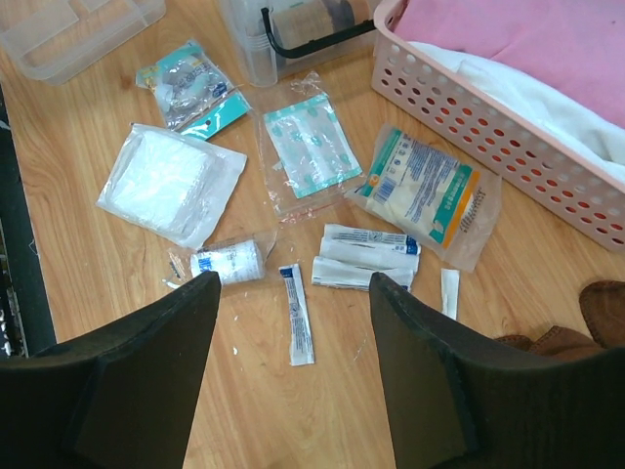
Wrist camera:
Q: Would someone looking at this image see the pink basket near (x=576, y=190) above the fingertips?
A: yes
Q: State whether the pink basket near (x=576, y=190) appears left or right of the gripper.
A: right
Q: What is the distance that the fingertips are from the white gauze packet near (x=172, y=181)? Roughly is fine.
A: 222 mm
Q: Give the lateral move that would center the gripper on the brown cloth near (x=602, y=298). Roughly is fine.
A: 253 mm to the right
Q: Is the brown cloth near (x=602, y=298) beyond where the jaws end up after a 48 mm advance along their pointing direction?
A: yes
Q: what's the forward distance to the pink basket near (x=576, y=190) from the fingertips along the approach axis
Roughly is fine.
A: 133 mm
